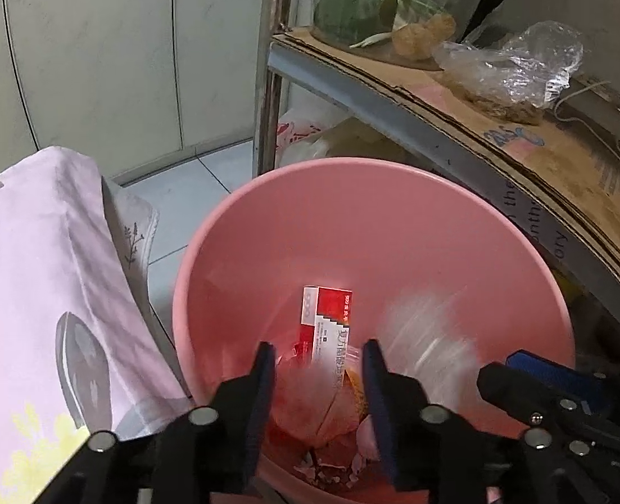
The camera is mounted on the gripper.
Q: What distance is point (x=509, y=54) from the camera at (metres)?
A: It's 0.244 m away.
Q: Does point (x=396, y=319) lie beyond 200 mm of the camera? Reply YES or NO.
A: YES
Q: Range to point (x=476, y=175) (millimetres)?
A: It's 264 mm away.
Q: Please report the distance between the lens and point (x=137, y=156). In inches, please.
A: Roughly 34.0 in from the viewpoint.
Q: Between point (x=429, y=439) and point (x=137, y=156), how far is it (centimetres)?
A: It comes to 99.5 cm.
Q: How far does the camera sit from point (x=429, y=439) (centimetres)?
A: Approximately 6.9 cm.
